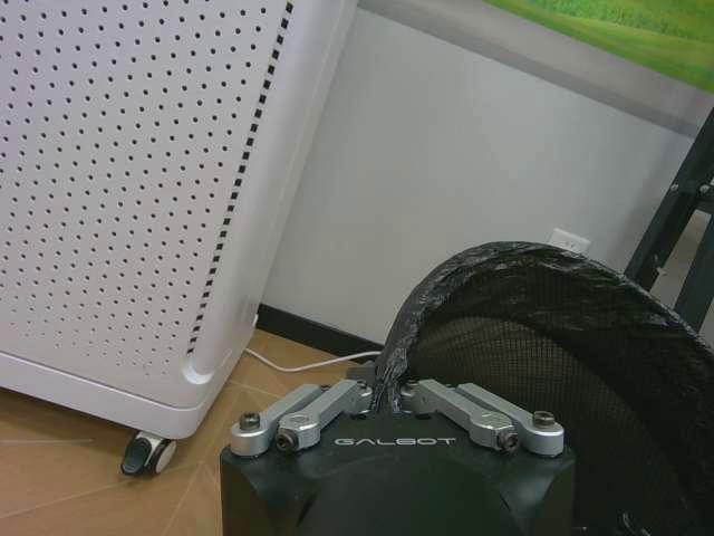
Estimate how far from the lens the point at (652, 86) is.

0.850 m

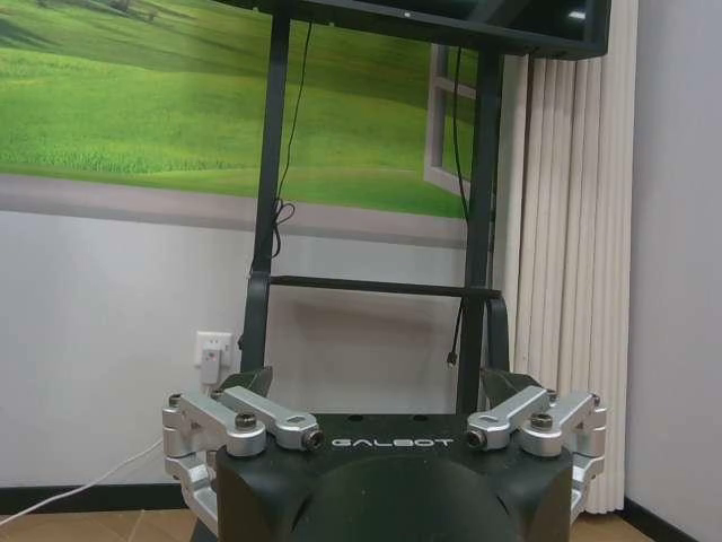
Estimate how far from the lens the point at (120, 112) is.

1.043 m

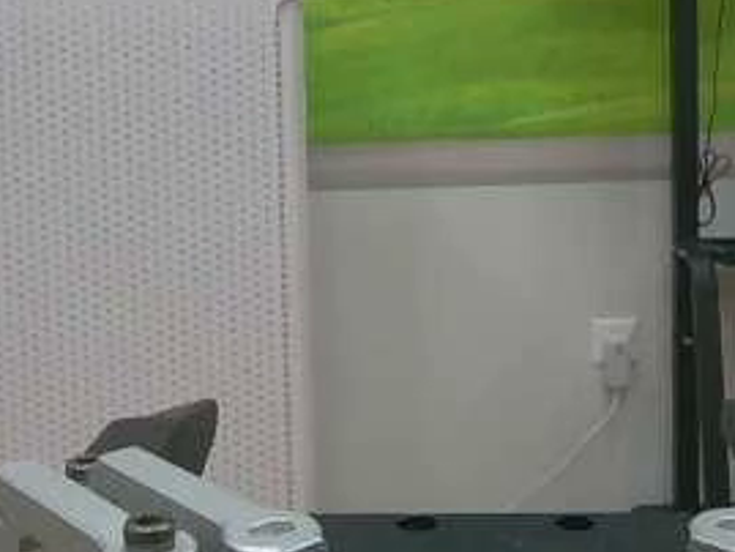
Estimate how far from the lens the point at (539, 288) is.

2.006 m

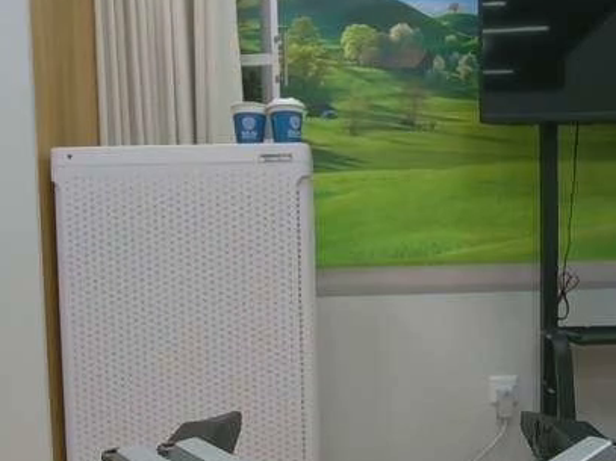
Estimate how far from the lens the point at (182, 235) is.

1.319 m

